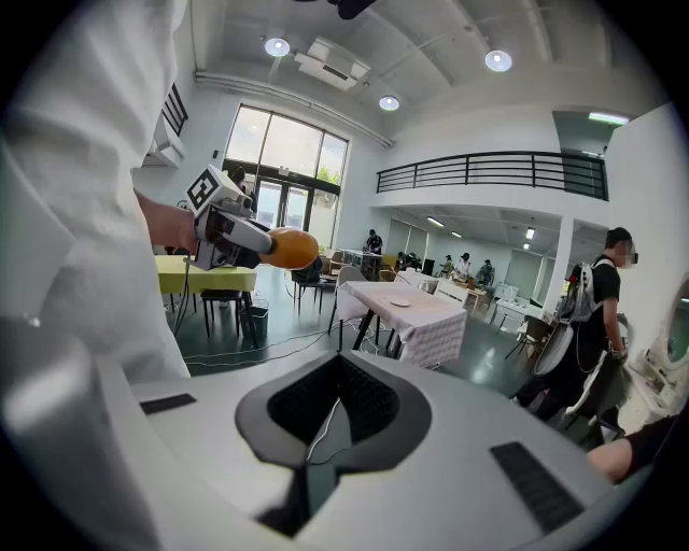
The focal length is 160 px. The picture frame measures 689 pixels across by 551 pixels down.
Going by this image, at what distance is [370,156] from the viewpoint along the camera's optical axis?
494.1 centimetres

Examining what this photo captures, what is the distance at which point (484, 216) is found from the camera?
336.4 centimetres

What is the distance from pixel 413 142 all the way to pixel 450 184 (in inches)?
82.05

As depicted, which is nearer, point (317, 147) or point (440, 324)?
point (440, 324)

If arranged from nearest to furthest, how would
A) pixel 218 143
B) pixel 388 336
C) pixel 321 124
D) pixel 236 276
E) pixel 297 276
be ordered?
pixel 236 276 → pixel 388 336 → pixel 297 276 → pixel 218 143 → pixel 321 124

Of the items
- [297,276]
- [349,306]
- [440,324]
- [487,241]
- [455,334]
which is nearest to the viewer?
[440,324]

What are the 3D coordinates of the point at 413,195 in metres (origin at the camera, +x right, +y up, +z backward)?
(1.985, 2.216, -4.114)

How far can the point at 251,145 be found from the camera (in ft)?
10.933

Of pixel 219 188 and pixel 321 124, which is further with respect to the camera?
pixel 321 124

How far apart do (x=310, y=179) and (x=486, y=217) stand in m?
5.061

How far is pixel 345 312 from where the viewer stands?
1419 millimetres

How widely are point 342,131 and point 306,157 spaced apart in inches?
59.90

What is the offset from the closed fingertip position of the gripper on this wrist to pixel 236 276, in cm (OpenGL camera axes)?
(-81.8, 3.9, -102.7)

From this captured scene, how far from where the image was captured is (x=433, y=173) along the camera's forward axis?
3.635 m

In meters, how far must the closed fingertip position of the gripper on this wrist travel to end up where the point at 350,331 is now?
1.938

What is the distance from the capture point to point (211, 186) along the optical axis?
0.591 ft

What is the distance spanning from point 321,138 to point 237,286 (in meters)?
5.281

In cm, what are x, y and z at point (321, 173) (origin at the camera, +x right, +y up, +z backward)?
(-67.3, 311.2, -457.1)

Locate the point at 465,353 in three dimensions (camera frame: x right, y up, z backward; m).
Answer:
(1.641, -1.064, -1.761)

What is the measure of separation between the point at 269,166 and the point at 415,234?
6242mm

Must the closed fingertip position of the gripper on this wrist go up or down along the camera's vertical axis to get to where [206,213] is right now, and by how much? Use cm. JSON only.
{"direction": "up", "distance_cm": 13.9}

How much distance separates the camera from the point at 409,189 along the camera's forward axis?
4227mm

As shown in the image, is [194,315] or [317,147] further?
[317,147]

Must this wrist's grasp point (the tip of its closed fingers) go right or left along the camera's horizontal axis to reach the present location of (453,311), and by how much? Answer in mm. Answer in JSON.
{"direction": "right", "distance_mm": 789}

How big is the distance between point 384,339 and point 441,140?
16.789ft

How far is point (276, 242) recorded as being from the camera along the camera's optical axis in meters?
0.205

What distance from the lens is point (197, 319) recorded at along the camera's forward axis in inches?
58.60
